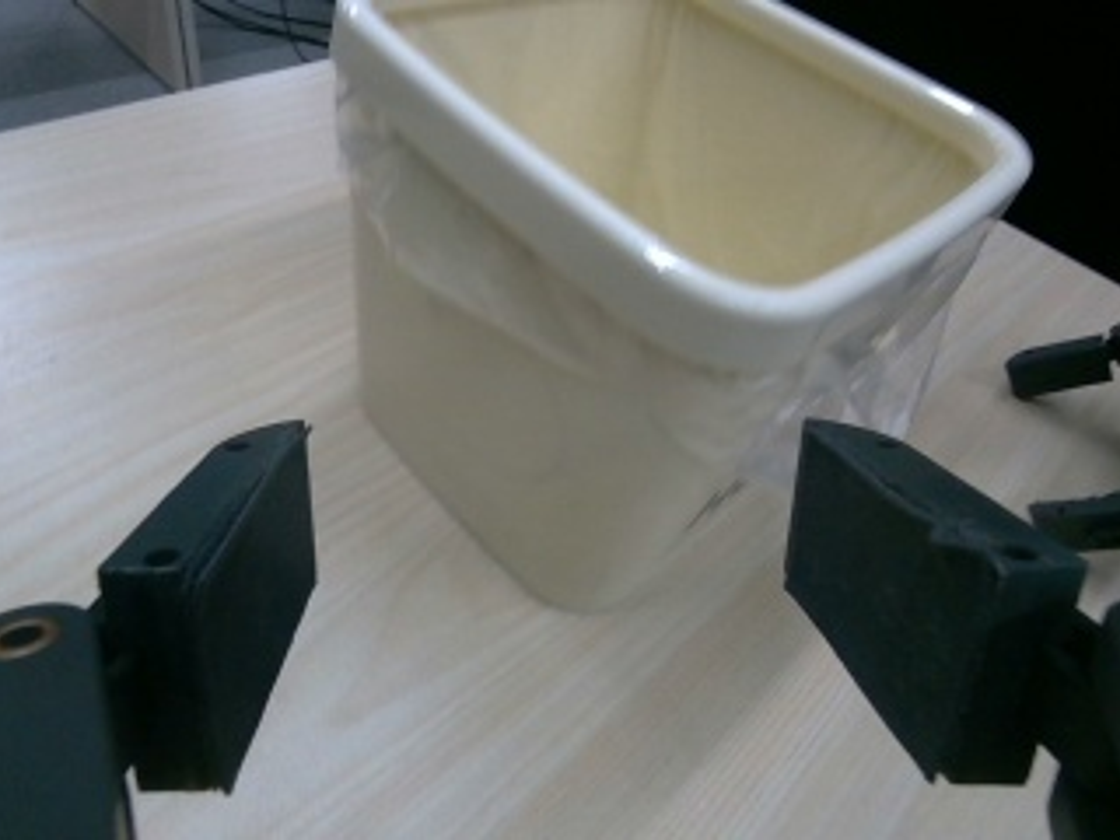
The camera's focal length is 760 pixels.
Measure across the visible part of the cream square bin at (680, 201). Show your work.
Real size ≈ 17.8 cm
Edge pixels: (358, 304), (943, 304)
Size in pixels = 943 - 358 = 585 px
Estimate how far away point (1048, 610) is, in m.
0.065
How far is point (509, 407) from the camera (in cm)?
21.5
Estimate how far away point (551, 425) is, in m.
0.205
